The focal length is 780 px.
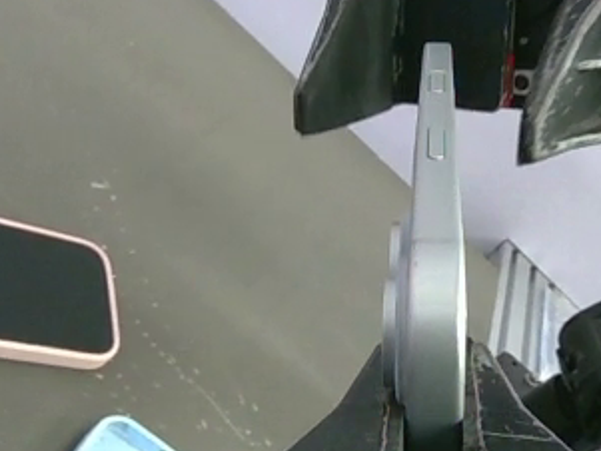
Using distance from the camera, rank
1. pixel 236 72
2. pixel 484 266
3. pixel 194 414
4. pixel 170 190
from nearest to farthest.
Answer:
pixel 194 414 → pixel 170 190 → pixel 236 72 → pixel 484 266

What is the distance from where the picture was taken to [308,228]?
0.619 meters

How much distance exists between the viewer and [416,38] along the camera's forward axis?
289 mm

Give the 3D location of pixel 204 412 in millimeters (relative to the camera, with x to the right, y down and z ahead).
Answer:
(-51, 102, 433)

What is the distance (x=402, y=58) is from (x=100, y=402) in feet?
0.745

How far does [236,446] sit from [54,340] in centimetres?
11.1

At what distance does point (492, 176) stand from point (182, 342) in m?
0.479

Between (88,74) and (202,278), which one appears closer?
(202,278)

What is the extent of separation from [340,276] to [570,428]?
20.7 cm

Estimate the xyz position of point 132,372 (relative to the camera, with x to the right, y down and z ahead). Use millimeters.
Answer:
(-86, 77, 422)

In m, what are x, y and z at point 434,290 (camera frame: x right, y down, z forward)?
(0.018, 0.009, 0.103)

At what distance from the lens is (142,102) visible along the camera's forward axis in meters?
0.588

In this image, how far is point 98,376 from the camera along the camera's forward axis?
1.337ft

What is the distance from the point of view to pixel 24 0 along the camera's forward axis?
57.8cm

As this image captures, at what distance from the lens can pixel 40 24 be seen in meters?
0.571

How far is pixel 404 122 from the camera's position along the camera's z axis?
816mm

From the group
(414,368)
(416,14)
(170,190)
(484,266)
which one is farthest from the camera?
(484,266)

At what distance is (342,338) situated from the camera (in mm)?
554

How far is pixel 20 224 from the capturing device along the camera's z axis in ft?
1.397

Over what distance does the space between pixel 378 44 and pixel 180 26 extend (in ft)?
1.509

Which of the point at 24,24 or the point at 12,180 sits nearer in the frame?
the point at 12,180

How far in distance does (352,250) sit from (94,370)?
11.00 inches

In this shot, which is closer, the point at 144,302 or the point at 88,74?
the point at 144,302
